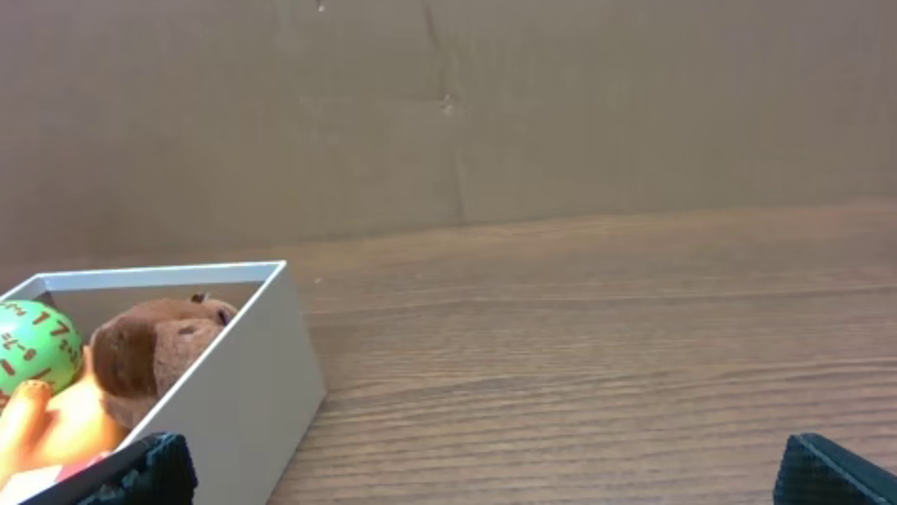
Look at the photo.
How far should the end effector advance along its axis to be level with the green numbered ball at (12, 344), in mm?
210 millimetres.
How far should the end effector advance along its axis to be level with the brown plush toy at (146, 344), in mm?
186 millimetres.
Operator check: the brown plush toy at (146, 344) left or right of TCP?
My answer: left.
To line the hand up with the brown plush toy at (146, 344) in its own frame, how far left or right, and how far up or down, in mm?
To line the gripper up with the brown plush toy at (146, 344) in its own frame, it should move 167 millimetres to the left and 102 millimetres down.
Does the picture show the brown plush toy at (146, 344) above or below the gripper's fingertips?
The brown plush toy at (146, 344) appears above the gripper's fingertips in the picture.
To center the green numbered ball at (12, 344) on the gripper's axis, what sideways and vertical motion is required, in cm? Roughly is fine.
The gripper should go 26 centimetres to the left and 12 centimetres down.
